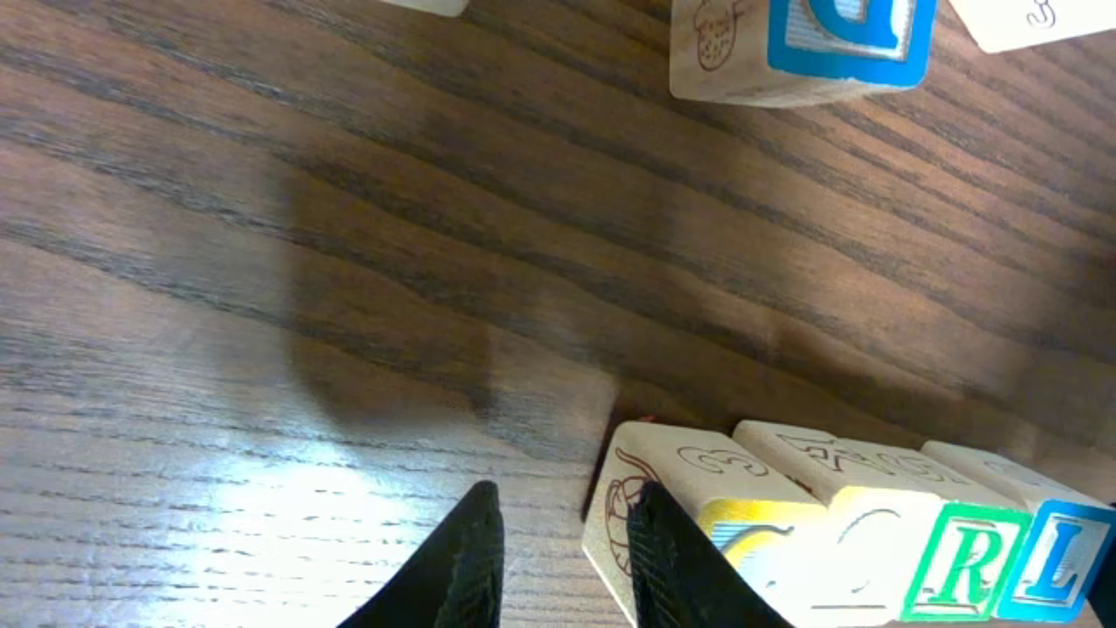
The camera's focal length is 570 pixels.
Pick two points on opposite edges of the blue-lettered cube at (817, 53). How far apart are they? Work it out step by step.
True size ≈ 4.1 cm
Opposite edges: (672, 53), (928, 53)
Size in the image = 928 - 672 = 256 px
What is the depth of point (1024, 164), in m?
0.139
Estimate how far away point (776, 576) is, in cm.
10.2
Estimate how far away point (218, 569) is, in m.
0.104
